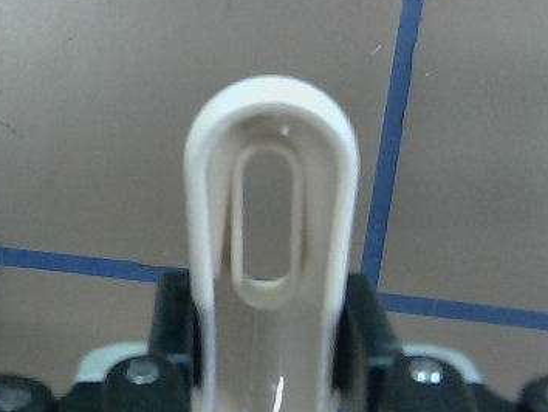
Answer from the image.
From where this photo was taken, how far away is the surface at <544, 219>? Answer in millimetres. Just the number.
352

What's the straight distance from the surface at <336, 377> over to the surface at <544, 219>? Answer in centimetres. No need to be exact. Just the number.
24

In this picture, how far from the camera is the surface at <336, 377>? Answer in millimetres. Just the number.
149

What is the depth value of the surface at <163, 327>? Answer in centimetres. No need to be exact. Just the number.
13

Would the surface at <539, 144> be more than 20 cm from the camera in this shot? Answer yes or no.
Yes.

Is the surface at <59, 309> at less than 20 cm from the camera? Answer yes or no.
No.

